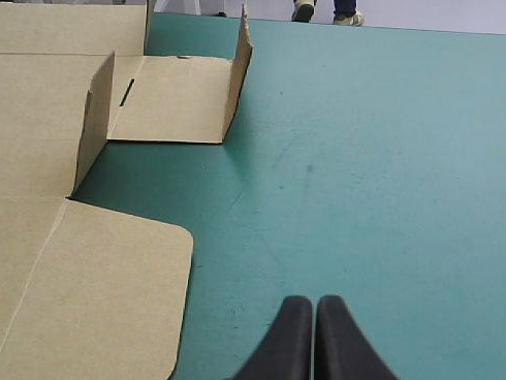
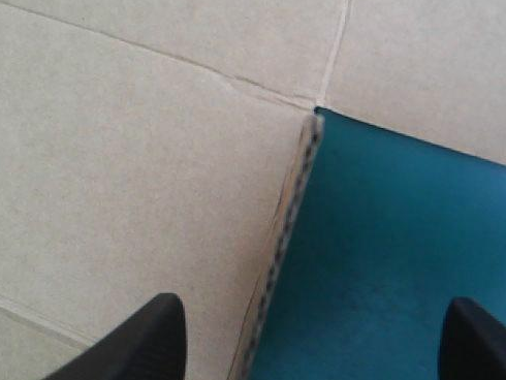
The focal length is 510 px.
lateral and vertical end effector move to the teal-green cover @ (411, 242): Right by 3.0 cm; up by 0.7 cm.
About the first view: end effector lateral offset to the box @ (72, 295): Left by 15.1 cm.
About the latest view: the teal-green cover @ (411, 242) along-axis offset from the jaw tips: 3.5 cm.
